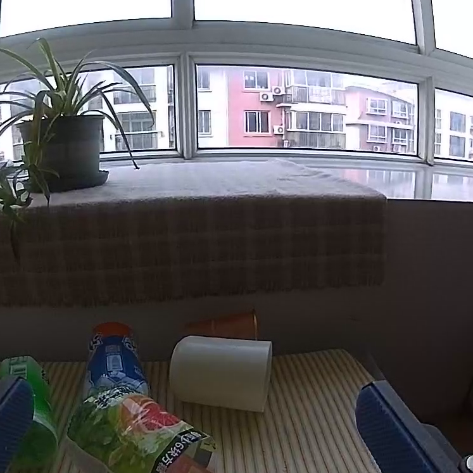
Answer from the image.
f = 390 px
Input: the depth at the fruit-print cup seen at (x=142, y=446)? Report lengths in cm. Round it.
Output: Estimated at 24 centimetres.
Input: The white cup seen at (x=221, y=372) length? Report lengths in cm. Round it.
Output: Somewhere around 10 centimetres.
